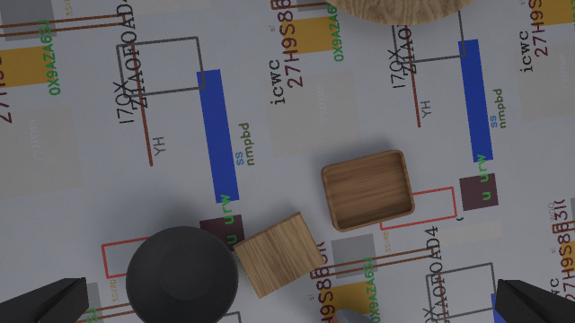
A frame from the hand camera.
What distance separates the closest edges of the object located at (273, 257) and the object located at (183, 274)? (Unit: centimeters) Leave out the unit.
0.9
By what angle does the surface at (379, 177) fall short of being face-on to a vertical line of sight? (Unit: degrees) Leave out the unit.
0
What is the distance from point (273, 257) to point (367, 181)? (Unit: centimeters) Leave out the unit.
11.4
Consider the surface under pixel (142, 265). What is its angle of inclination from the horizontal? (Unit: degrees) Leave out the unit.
50
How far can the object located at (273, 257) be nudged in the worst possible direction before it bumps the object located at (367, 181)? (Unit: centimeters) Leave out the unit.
2.3
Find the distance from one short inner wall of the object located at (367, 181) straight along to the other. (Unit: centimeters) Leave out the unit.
7.5
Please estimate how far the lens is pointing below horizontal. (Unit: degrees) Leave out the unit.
83
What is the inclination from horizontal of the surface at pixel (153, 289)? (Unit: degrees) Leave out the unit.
42
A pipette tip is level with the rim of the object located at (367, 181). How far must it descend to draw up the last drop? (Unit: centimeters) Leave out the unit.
0.8
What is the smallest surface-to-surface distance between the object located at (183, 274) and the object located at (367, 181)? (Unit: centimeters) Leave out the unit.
9.6
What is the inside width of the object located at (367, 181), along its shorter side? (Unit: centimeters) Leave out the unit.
5.8
